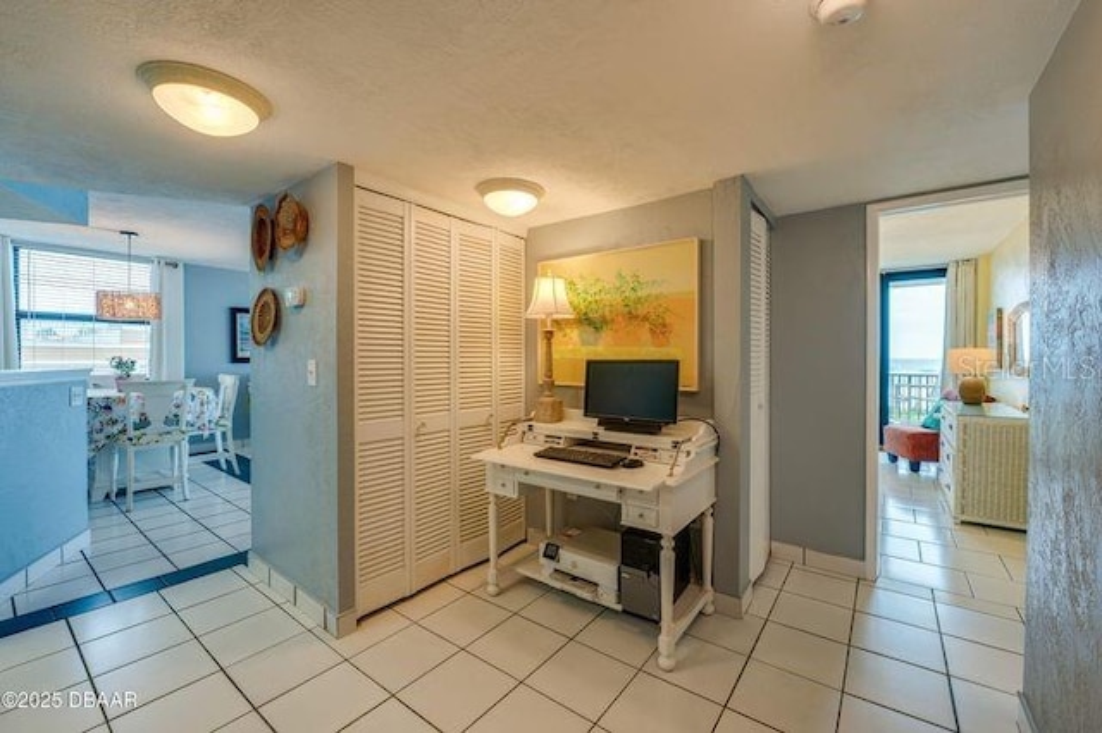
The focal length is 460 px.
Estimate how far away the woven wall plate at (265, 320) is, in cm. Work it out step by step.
Edge pixels: (264, 287), (264, 346)
Actual size ≈ 32.8 cm
Apparent size = 346 - 287 = 59 px
Distance from the camera = focal length × actual size / apparent size = 460 × 32.8 / 59 = 255.7 cm
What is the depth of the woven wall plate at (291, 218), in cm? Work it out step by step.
Edge pixels: (288, 193), (288, 250)
Actual size ≈ 29.2 cm
Apparent size = 250 - 193 = 57 px
Distance from the camera = focal length × actual size / apparent size = 460 × 29.2 / 57 = 235.6 cm
